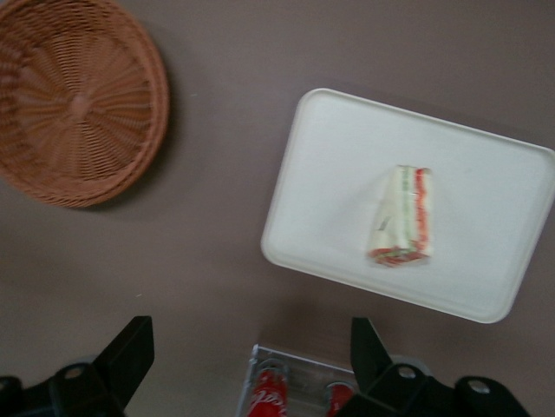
What's the distance to the spot at pixel (154,126) from the camera position (cm)?
about 45.6 cm

How far is the spot at pixel (153,379) to the spot at pixel (23,43) (cm)?
about 55.1 cm

What is the distance between the camera and the spot at pixel (390,336) (cm)?
about 51.9 cm

what is distance between the spot at pixel (290,69) and the spot at pixel (154,126)
Measure in cm.
about 20.9 cm

Can you tell me whether the spot at pixel (153,379) or the spot at pixel (477,19) is closer to the camera?
the spot at pixel (477,19)

distance camera the spot at pixel (290,69)
Measure in cm.
about 48.5 cm

